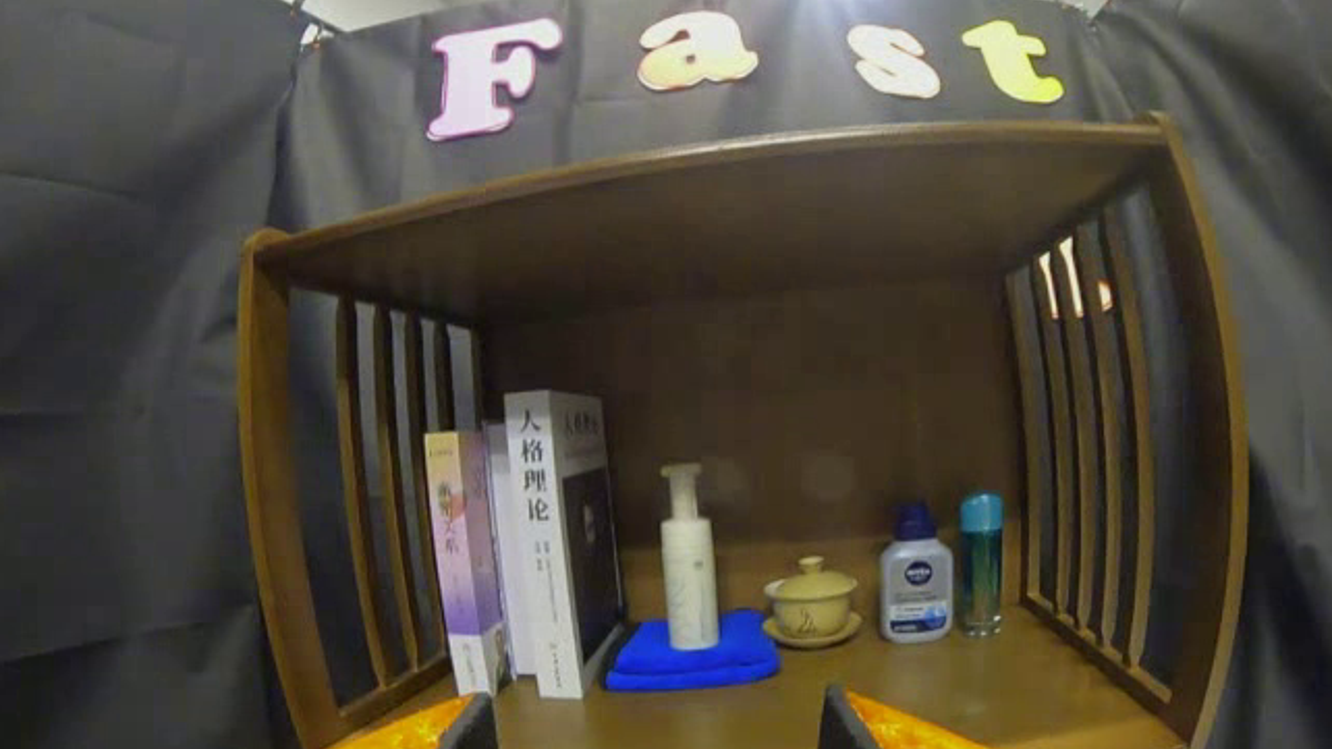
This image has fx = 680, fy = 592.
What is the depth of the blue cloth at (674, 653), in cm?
52.7
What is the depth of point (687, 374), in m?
0.666
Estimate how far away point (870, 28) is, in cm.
123.8
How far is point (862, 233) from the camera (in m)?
0.450
